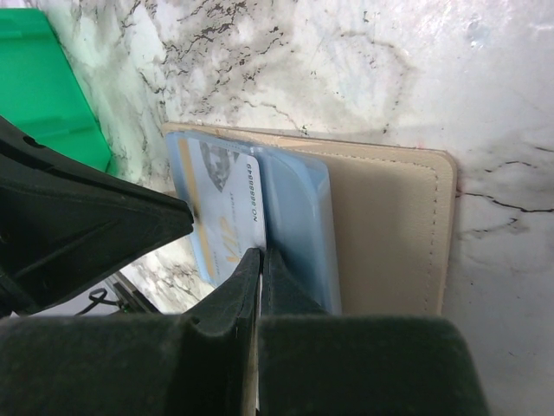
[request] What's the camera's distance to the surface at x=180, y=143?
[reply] 17.2 centimeters, roughly.
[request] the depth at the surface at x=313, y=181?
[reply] 10.7 centimeters from the camera.
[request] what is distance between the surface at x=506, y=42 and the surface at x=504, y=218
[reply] That's roughly 3.7 centimeters.
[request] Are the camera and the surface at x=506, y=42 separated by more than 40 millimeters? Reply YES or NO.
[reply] YES
